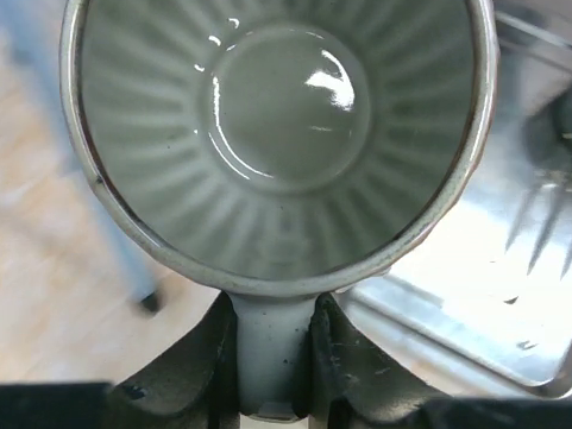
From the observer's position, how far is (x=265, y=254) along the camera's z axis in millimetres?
115

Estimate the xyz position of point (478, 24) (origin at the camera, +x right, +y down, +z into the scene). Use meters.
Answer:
(0.036, -0.036, 0.097)

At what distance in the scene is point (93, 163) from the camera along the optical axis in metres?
0.101

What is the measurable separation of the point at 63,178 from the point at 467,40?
377 millimetres

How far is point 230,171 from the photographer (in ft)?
0.432

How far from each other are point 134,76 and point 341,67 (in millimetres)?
49

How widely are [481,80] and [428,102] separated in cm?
1.6

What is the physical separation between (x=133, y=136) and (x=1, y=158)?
36.4cm

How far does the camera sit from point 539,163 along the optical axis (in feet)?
1.323

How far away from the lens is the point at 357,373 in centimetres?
8.3

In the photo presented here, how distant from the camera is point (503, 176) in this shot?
40.1cm

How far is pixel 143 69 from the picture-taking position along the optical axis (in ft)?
0.378

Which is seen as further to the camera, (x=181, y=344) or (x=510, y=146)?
(x=510, y=146)

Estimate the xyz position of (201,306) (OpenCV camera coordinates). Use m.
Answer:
(-0.063, 0.069, 0.383)

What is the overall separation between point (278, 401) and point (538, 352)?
316 millimetres

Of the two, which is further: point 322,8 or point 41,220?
point 41,220

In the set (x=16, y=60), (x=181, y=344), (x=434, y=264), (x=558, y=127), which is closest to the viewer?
(x=181, y=344)

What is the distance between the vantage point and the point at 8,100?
428 millimetres

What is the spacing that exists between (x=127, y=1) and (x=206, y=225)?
5.0 cm

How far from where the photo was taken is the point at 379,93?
12.4 cm

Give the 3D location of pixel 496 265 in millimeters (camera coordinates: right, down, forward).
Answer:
(157, 38, 384)

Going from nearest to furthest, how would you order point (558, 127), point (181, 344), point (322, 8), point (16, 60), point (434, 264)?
point (181, 344)
point (322, 8)
point (434, 264)
point (558, 127)
point (16, 60)

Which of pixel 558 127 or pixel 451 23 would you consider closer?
pixel 451 23
